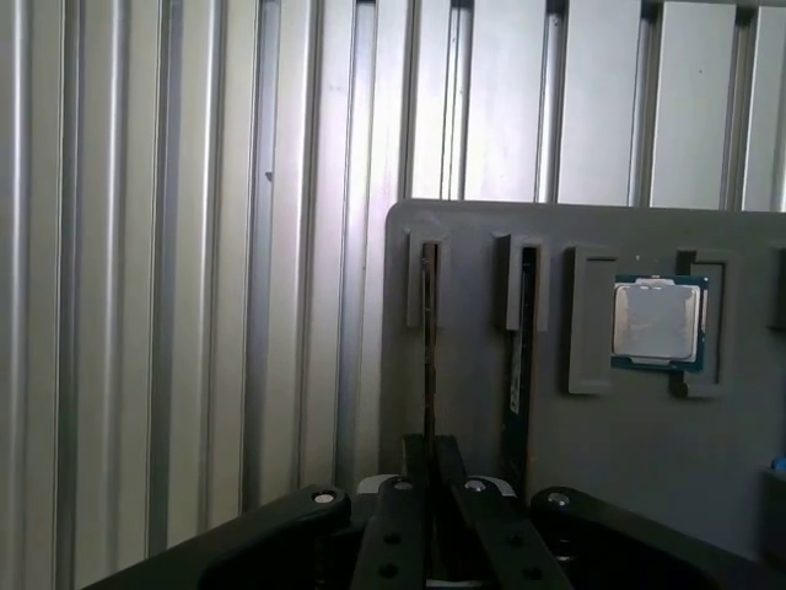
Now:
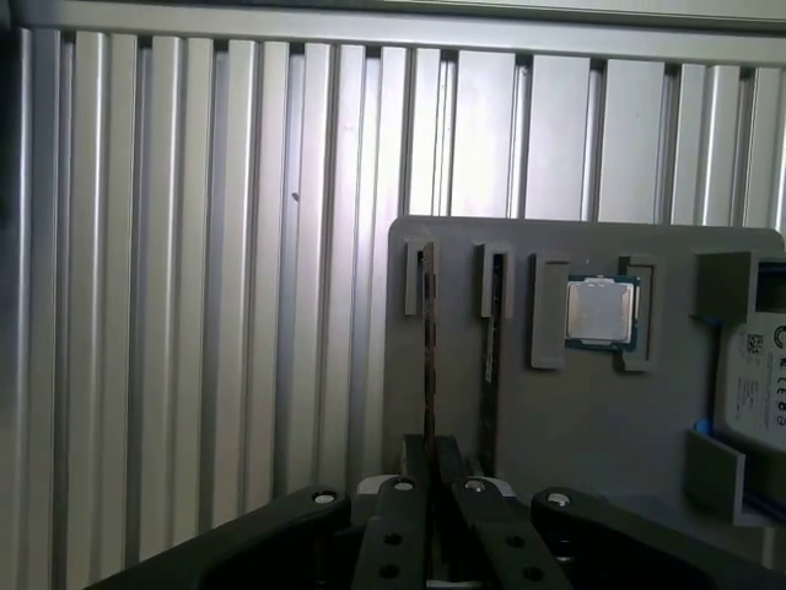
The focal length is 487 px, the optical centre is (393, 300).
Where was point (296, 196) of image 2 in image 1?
[270, 174]
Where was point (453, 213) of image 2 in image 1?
[468, 193]
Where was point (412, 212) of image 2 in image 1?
[415, 192]
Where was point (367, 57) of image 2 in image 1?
[359, 2]
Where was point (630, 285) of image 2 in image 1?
[696, 288]
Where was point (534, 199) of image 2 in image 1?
[569, 176]
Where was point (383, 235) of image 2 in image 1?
[379, 223]
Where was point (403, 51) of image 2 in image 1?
out of view
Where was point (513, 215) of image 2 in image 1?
[543, 197]
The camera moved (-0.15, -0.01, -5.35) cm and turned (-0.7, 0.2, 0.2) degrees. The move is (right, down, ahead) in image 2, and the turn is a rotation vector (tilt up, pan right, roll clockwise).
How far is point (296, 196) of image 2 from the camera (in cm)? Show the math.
Same point in image 1: (270, 174)
Lens distortion: small
With the camera's turn undone = (270, 174) rotated by (0.7, -0.2, -0.2) degrees = (267, 168)
Disparity in x = 267 - 296 = -29 px
Pixels from centre = 267 - 393 = -126 px
Depth = (focal length * move right - pixels from centre * move ahead) / disparity = (487 * (-0.15) - (-126) * (-5.35)) / (-29) = (-73.05 - 674.1) / (-29) = -747.15 / (-29) = 25.8 cm
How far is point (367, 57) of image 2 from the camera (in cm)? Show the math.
Same point in image 1: (359, 2)
Lens distortion: small
With the camera's turn undone = (359, 2) rotated by (0.7, -0.2, -0.2) degrees = (356, -6)
Disparity in y = -6 - 57 = -63 px
Pixels from centre = -6 - 300 = -306 px
Depth = (focal length * move down - pixels from centre * move ahead) / disparity = (487 * (-0.01) - (-306) * (-5.35)) / (-63) = (-4.87 - 1637.1) / (-63) = -1641.97 / (-63) = 26.1 cm
